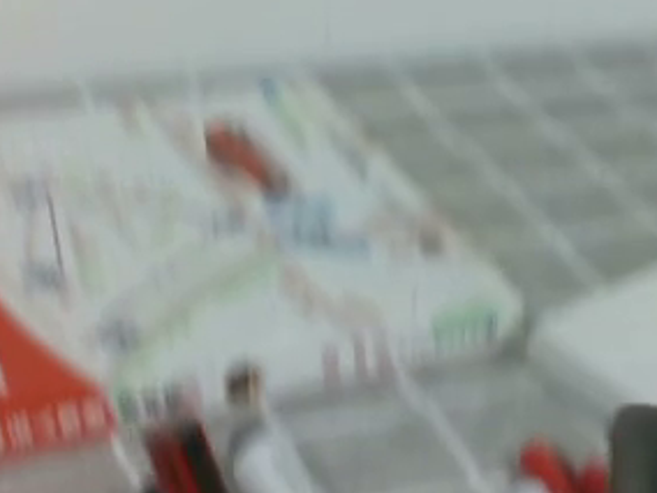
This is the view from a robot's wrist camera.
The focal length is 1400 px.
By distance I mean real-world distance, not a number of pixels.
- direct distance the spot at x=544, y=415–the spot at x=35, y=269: 17.0 centimeters
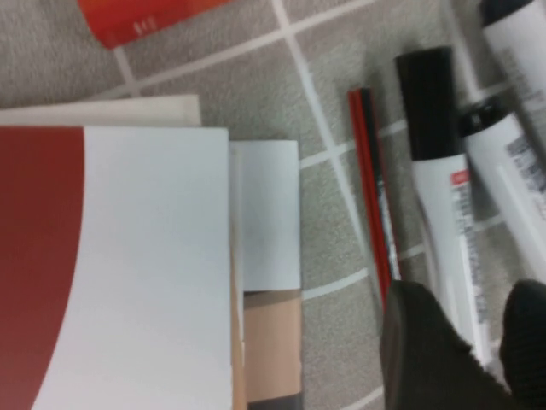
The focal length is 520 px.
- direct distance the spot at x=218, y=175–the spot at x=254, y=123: 2.6 centimeters
